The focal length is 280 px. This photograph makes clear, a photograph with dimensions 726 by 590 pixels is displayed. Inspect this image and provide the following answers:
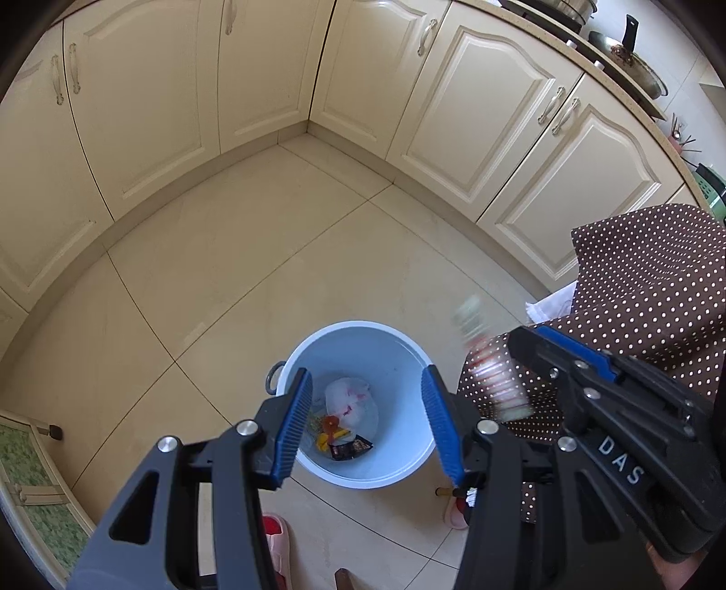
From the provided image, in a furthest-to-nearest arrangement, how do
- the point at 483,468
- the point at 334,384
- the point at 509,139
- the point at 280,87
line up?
the point at 280,87 > the point at 509,139 > the point at 334,384 > the point at 483,468

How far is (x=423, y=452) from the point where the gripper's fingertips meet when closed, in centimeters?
28.7

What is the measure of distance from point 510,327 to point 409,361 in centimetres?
56.2

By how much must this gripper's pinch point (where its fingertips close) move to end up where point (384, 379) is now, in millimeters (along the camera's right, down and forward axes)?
(36, 111, 389)

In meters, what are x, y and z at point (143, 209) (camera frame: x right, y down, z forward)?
(-0.684, -0.289, 0.624)

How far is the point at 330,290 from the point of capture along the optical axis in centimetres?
71.8

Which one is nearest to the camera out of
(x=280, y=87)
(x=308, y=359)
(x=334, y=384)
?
(x=308, y=359)

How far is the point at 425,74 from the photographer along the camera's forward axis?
0.61 metres

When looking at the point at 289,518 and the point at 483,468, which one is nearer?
the point at 483,468

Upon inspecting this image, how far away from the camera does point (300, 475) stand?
492mm

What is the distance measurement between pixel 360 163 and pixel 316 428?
0.95m

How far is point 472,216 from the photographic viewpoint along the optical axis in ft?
2.85

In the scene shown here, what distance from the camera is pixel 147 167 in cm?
53.6

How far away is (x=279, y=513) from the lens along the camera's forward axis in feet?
1.44

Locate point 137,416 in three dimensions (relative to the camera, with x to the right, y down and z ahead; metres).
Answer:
(-0.519, 0.259, 0.438)

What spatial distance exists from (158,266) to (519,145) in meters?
1.06

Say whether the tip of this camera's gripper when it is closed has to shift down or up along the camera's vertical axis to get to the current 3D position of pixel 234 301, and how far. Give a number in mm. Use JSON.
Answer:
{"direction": "up", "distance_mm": 40}

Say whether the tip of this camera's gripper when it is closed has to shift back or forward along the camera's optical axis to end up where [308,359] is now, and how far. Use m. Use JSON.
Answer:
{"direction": "forward", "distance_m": 0.271}

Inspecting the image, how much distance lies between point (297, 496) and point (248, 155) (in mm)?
1082

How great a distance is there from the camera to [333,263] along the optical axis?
0.76 metres

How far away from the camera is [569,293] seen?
0.39 m

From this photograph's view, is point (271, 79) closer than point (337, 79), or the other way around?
point (271, 79)

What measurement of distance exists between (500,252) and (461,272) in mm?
183

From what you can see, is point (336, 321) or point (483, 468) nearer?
point (483, 468)

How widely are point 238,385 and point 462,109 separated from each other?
3.062ft

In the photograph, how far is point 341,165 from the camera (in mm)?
979

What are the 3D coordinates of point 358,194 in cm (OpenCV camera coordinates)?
(-2.3, -37.9, 92.1)
